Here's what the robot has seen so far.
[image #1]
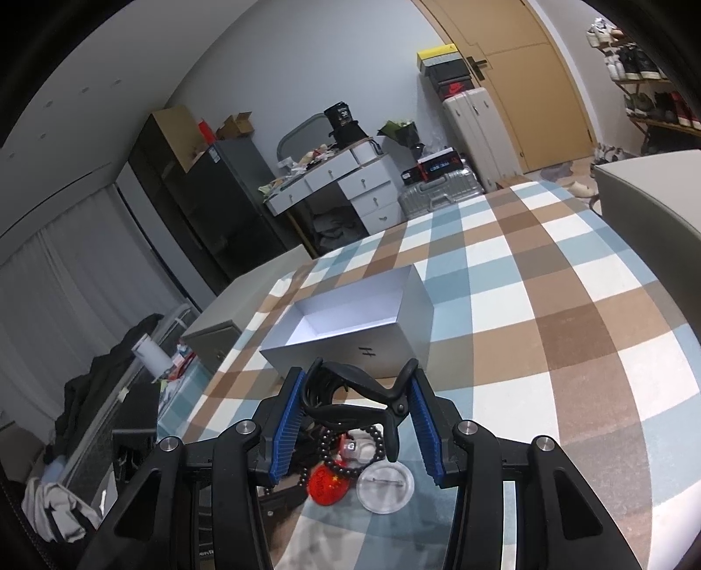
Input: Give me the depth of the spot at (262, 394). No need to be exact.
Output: 35 centimeters
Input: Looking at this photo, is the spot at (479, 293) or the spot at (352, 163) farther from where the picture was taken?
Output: the spot at (352, 163)
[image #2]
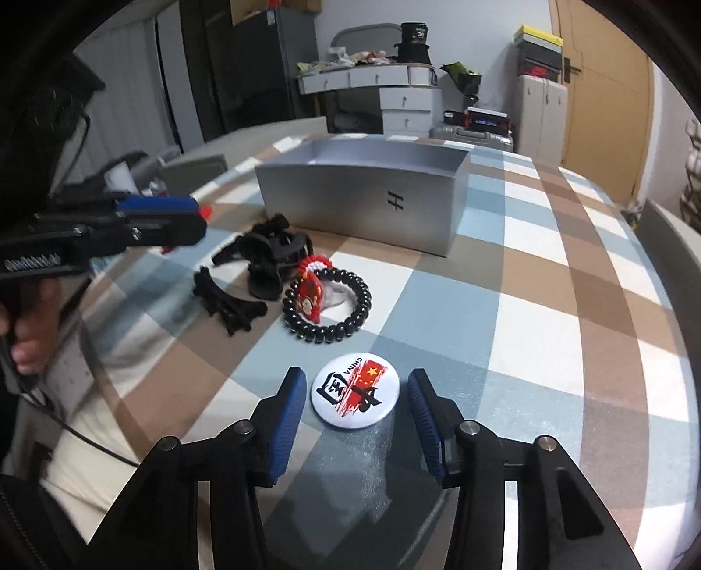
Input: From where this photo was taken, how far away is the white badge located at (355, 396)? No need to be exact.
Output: 12 centimeters
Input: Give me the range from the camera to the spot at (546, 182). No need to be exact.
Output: 32 centimeters
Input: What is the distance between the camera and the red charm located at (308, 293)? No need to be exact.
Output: 16 centimeters
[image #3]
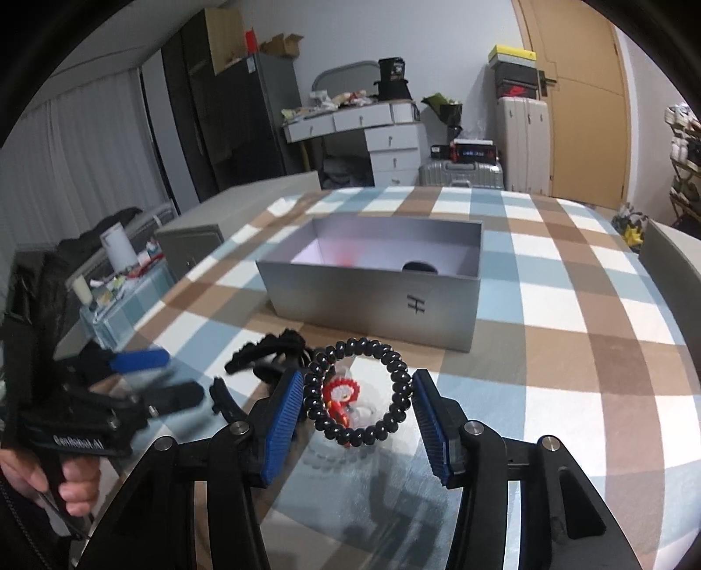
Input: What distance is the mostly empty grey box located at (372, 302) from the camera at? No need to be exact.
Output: 19 centimeters
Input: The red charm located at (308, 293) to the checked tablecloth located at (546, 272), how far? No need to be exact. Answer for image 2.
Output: 18 centimeters
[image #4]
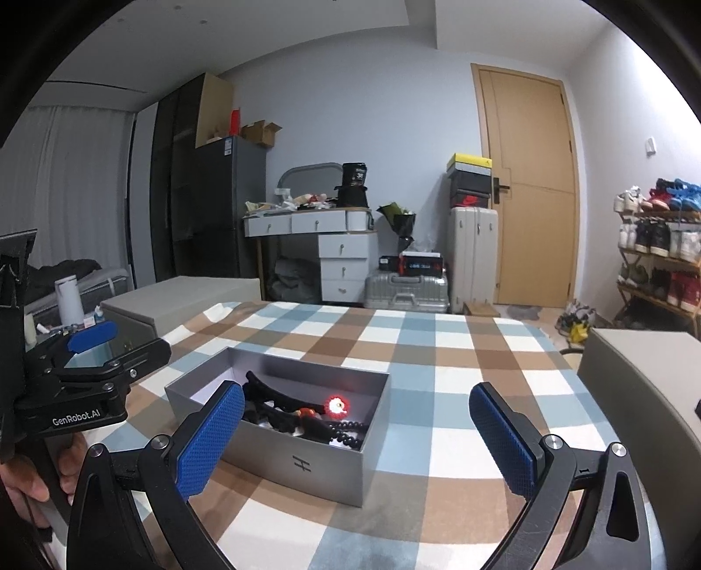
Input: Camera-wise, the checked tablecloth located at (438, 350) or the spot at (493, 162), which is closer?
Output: the checked tablecloth located at (438, 350)
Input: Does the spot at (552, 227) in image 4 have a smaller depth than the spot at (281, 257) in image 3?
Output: no
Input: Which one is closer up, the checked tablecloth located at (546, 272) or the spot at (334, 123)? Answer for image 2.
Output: the checked tablecloth located at (546, 272)
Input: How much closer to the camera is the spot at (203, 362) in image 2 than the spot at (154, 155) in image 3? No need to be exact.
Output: 195 centimeters
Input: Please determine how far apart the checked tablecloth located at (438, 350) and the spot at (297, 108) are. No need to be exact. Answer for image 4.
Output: 249 centimeters
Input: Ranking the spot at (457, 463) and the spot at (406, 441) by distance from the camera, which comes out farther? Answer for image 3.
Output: the spot at (406, 441)
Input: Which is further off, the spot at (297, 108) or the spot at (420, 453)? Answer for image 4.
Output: the spot at (297, 108)
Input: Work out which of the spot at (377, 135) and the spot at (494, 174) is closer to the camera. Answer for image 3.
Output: the spot at (494, 174)
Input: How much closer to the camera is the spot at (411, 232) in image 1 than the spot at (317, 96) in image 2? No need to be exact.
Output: 104 centimeters
